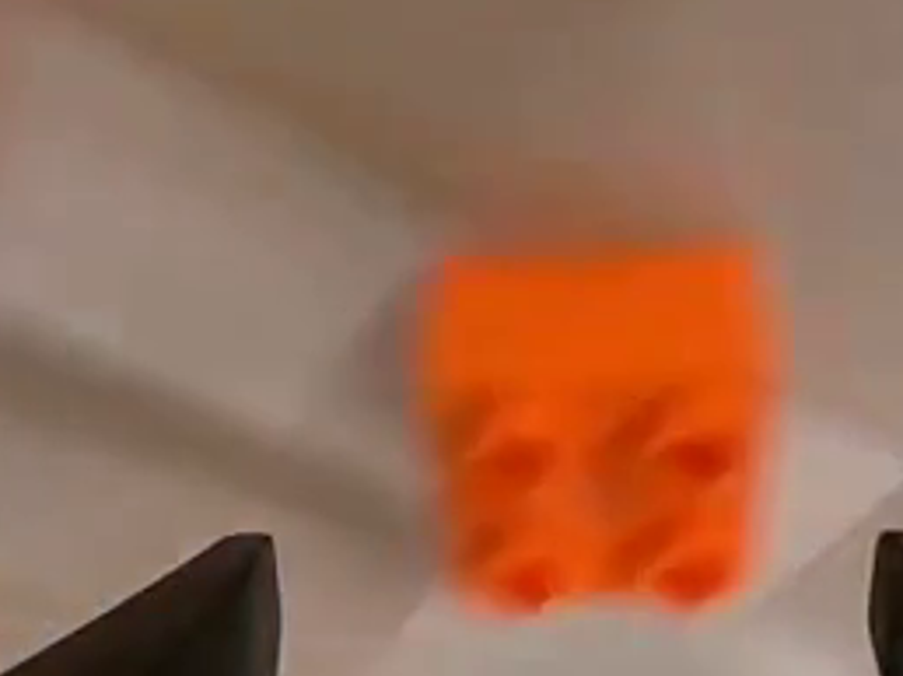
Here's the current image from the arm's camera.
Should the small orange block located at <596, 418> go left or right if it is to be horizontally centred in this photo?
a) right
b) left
b) left

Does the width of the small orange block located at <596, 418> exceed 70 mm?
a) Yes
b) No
b) No

